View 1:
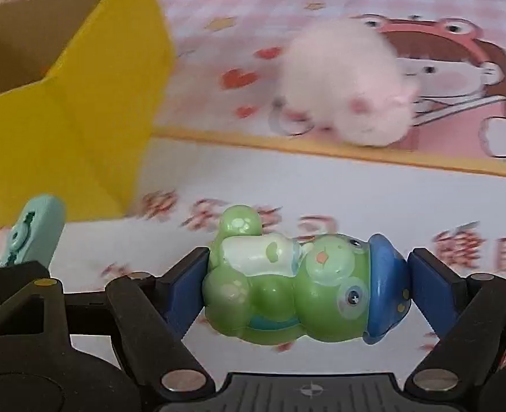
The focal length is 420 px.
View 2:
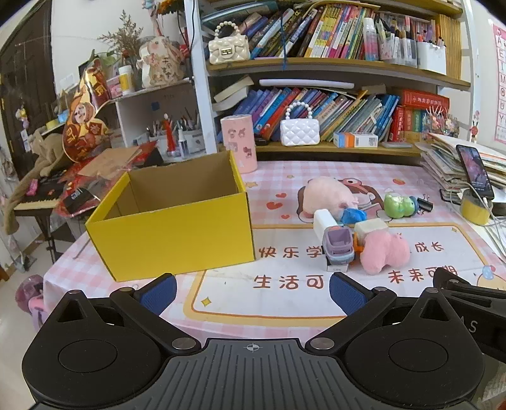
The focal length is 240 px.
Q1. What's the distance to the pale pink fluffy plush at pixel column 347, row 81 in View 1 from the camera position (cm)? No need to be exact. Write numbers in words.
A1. twenty-six centimetres

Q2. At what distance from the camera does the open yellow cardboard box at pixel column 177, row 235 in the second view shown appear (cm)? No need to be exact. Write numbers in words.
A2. thirty-one centimetres

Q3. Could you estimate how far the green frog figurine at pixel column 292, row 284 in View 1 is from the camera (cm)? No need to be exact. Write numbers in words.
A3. thirteen centimetres

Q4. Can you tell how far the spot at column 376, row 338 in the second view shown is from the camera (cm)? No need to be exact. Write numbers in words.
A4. six centimetres

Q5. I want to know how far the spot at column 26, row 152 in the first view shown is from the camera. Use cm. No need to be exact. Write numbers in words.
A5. twenty-four centimetres

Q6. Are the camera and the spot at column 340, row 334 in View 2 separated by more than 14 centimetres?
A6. no

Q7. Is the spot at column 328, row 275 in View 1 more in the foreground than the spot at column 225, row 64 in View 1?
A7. yes

